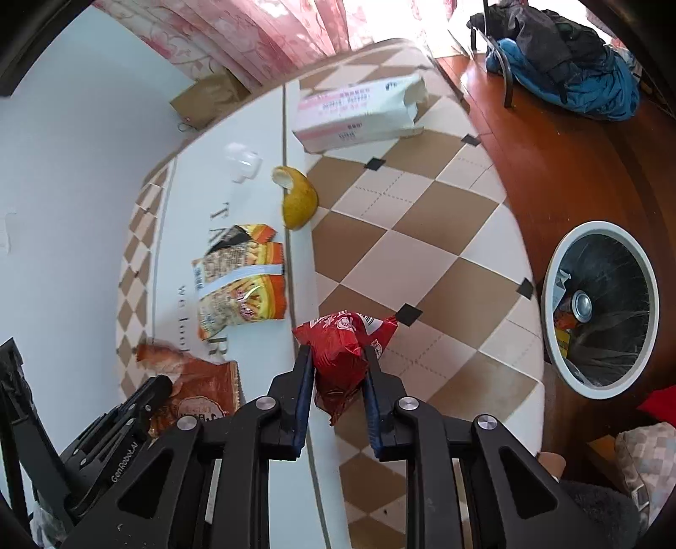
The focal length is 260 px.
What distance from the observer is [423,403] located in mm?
76

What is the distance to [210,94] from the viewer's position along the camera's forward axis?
72.1cm

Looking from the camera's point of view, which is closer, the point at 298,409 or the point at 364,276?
the point at 298,409

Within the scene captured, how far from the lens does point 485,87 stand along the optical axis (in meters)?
0.583

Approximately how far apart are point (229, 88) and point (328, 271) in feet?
3.274

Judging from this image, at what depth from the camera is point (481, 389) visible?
5.19 inches

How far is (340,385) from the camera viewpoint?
0.348 ft

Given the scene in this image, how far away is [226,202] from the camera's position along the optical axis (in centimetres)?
25.8

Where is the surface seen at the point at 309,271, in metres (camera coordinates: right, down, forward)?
(-0.020, -0.011, 0.196)

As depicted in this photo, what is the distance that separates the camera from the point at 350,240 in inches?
7.36

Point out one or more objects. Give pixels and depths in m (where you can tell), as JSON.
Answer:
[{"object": "checkered worktop", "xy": [423, 262], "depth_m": 0.162}, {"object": "white round bin", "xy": [600, 304]}, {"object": "yellow citrus peel", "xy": [298, 202], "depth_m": 0.185}, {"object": "crumpled red snack wrapper", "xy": [342, 355], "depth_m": 0.101}, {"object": "pink-white tissue pack", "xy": [359, 110], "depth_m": 0.166}, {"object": "orange noodle packet", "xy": [243, 283], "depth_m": 0.194}]

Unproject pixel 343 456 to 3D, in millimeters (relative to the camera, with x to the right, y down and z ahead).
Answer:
(6, 121, 158)

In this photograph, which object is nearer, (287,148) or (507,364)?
(507,364)

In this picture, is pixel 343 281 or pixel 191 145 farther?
pixel 191 145

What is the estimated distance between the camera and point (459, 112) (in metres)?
0.170

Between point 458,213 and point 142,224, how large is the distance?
0.478 m

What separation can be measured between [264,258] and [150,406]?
0.159 metres

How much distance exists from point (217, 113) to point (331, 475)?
117.0 cm
